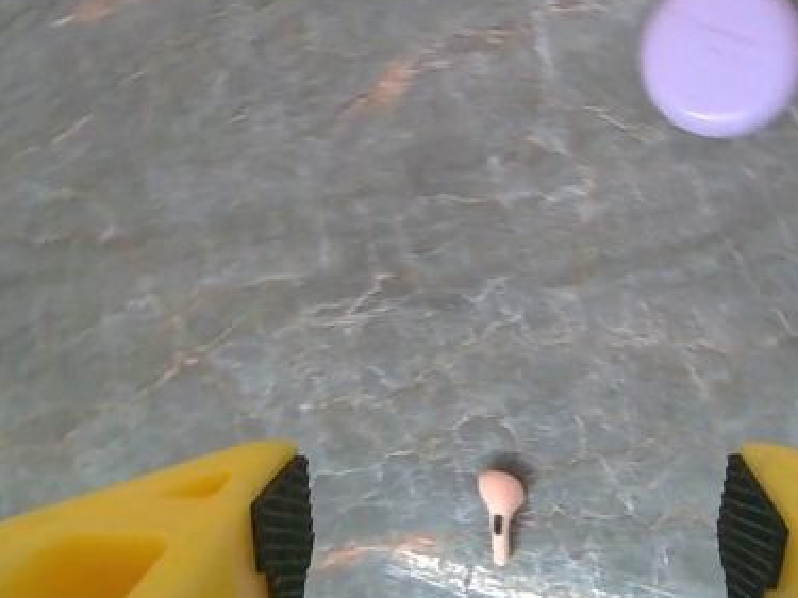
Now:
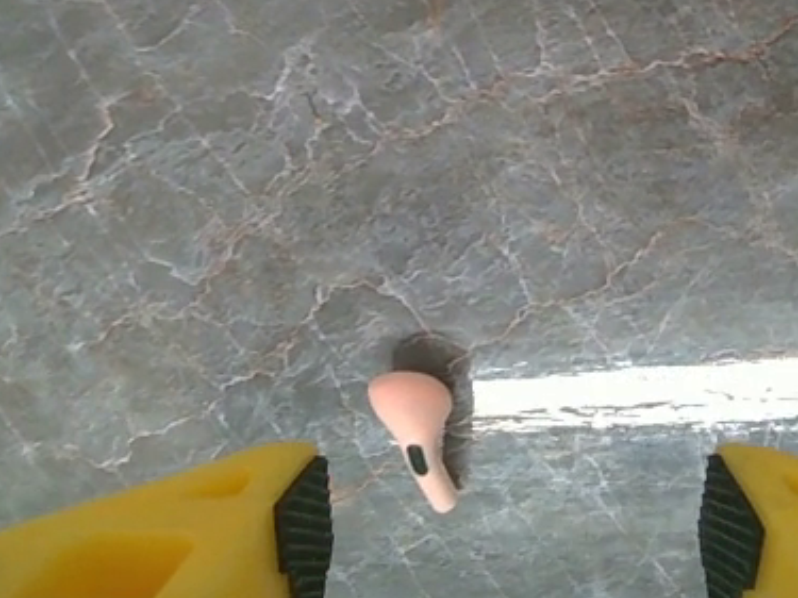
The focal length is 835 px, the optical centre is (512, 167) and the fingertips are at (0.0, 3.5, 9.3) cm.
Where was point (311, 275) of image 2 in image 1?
[464, 403]
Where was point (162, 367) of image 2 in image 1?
[355, 434]
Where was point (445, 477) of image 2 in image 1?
[507, 544]
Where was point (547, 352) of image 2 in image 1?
[585, 484]
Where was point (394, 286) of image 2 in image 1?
[510, 422]
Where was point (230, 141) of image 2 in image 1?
[443, 317]
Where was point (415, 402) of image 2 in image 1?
[505, 491]
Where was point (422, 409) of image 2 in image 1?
[508, 496]
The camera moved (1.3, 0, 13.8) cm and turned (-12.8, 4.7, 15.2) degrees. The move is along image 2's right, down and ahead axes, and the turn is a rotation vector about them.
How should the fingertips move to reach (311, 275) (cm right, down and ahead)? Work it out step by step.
In image 1: (464, 403)
Lens distortion: small
Without the rotation = (464, 403) rotated by (12.8, -4.7, -15.2) degrees = (436, 226)
Disparity in x = 436 − 311 = 125 px
Pixels from centre = 436 − 512 = -76 px
Depth = (focal length × move right − pixels from centre × move ahead) ÷ disparity = (835 × 1.3 − (-76) × 13.8) ÷ 125 = (1085.5 − (-1048.8)) ÷ 125 = 2134.3 ÷ 125 = 17.1 cm
Right of the camera = (x − centre x) × depth ÷ focal length = (311 − 512) × 17.1 ÷ 835 = -4.1 cm
Down from the camera = (y − centre y) × depth ÷ focal length = (275 − 167) × 17.1 ÷ 835 = 2.2 cm
From the fingertips = (right, down, depth) − fingertips = (-4.1, 2.2, 17.1) − (0.0, 3.5, 9.3) = (-4.1, -1.3, 7.8) cm
Would closing now pinch that exact spot? no
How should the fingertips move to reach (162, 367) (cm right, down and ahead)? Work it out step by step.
In image 1: (355, 434)
Lens distortion: small
Without the rotation = (355, 434) rotated by (12.8, -4.7, -15.2) degrees = (342, 283)
Disparity in x = 342 − 162 = 180 px
Pixels from centre = 342 − 512 = -170 px
Depth = (focal length × move right − pixels from centre × move ahead) ÷ disparity = (835 × 1.3 − (-170) × 13.8) ÷ 180 = (1085.5 − (-2346)) ÷ 180 = 3431.5 ÷ 180 = 19.1 cm
Right of the camera = (x − centre x) × depth ÷ focal length = (162 − 512) × 19.1 ÷ 835 = -8.0 cm
Down from the camera = (y − centre y) × depth ÷ focal length = (367 − 167) × 19.1 ÷ 835 = 4.6 cm
From the fingertips = (right, down, depth) − fingertips = (-8.0, 4.6, 19.1) − (0.0, 3.5, 9.3) = (-8.0, 1.1, 9.8) cm
Would closing now pinch that exact spot? no
